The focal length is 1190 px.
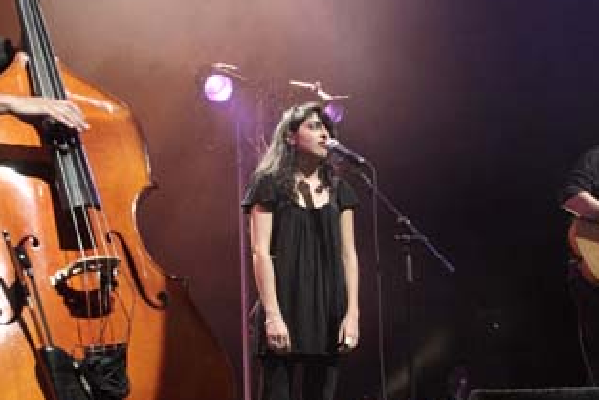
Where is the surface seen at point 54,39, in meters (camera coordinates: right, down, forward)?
(-1.41, -0.92, 6.87)

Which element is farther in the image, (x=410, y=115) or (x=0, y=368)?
(x=410, y=115)

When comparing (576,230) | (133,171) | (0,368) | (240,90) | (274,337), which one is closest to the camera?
(0,368)

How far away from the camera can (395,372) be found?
7.67 meters

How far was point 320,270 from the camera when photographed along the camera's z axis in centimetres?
433

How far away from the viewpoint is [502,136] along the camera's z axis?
7665mm

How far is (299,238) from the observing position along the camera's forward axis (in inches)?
171

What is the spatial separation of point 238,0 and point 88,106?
4.44m

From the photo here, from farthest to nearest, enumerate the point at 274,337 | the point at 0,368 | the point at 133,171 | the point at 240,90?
the point at 240,90 > the point at 274,337 > the point at 133,171 > the point at 0,368

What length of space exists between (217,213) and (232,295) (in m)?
0.52

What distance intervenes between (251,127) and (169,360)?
4416 mm

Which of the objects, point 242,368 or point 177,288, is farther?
point 242,368

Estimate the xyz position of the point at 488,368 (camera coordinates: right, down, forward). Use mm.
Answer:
(1187, 1055, 7381)

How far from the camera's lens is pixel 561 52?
7.51 meters

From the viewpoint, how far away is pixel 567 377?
7602 millimetres

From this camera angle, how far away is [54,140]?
2673mm

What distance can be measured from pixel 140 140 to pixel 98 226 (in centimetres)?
40

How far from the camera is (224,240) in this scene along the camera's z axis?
735 cm

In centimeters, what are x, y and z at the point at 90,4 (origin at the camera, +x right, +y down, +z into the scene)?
(-120, -112, 688)

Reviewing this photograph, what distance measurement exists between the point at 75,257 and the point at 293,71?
488 centimetres

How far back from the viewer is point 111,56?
22.7 feet

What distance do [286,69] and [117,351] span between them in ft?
16.5

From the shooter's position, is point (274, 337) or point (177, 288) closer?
point (177, 288)
